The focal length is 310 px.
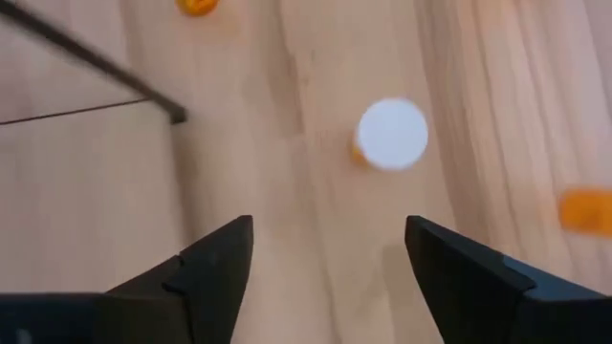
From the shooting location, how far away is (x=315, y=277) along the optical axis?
0.841ft

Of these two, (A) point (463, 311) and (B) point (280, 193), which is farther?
(B) point (280, 193)

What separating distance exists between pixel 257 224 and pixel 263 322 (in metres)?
0.08

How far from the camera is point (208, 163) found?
0.26m

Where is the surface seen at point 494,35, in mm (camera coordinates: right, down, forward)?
(161, -117, 258)

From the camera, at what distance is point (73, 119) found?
0.708 ft

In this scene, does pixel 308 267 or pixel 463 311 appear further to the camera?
pixel 308 267

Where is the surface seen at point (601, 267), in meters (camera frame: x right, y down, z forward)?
(0.246, 0.076, 0.254)

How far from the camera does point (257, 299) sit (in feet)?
0.84

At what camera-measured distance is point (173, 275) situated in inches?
2.50

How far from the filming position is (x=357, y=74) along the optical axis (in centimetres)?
25.9

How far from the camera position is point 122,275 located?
21.5cm

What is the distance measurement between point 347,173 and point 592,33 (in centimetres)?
23.6

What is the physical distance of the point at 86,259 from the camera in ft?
0.71

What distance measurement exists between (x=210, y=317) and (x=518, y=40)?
31.2 cm

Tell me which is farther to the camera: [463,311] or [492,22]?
[492,22]

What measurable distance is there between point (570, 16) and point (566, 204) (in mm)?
158

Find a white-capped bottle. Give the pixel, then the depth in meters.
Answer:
[392,134], 0.193 meters
